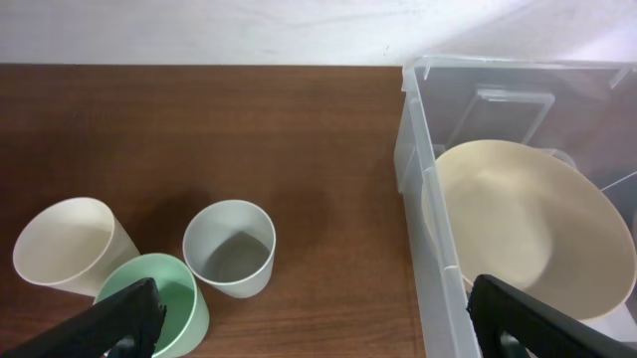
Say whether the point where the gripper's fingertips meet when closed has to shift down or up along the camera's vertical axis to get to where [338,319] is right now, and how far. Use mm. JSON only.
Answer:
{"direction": "down", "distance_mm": 105}

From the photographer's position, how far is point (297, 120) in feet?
1.547

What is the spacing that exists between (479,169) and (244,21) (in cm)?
38.9

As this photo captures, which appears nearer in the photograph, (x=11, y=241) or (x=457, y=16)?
(x=11, y=241)

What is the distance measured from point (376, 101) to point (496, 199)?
8.88 inches

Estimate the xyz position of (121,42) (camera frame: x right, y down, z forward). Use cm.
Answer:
(-31.0, -21.6, 50.1)

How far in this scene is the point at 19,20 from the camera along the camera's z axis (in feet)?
1.542

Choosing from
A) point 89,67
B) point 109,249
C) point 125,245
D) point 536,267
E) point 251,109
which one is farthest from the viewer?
point 89,67

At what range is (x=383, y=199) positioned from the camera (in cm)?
40.0

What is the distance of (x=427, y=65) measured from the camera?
33.2cm

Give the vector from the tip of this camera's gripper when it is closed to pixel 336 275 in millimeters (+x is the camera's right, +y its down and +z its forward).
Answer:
(19, 69, 249)

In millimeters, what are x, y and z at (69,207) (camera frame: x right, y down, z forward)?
(-227, 25, 289)

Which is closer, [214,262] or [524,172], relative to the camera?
[214,262]

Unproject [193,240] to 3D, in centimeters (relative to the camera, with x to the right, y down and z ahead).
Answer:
(-11.1, 5.3, 28.4)

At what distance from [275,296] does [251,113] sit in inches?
10.57

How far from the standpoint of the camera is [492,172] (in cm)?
38.2

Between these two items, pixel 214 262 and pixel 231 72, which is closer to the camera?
pixel 214 262

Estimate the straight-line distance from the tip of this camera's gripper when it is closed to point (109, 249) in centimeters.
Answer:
24.7

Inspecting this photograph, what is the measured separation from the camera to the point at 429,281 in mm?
294

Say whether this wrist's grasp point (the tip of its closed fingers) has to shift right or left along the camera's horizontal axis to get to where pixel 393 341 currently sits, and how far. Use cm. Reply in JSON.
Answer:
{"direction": "right", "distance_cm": 7.2}

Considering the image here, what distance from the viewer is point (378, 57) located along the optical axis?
53.7 cm

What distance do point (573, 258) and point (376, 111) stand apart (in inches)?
11.78

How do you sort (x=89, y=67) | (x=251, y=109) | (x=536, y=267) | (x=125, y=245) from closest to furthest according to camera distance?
(x=125, y=245)
(x=536, y=267)
(x=251, y=109)
(x=89, y=67)

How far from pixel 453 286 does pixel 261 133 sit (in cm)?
33.2

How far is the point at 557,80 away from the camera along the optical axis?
35.1 centimetres

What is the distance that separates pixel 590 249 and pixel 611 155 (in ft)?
0.416

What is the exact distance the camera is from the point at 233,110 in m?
0.479
